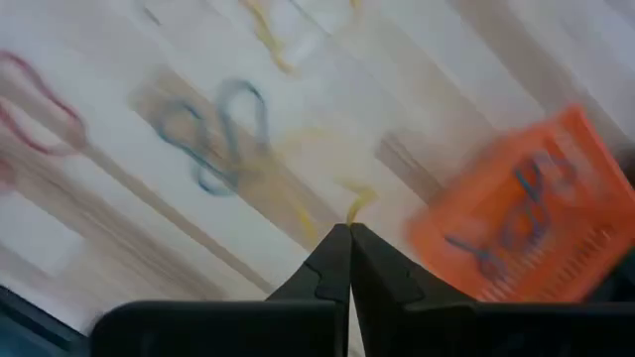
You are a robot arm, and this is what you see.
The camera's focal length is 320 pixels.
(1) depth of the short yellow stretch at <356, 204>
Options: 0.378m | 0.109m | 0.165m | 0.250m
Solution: 0.250m
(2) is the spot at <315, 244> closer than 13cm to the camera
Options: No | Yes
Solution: No
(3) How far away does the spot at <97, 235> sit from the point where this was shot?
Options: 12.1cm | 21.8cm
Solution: 21.8cm
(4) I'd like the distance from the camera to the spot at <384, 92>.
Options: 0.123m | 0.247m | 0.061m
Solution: 0.247m
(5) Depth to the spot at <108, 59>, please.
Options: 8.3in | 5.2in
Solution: 8.3in
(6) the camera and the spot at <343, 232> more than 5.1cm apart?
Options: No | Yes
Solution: Yes
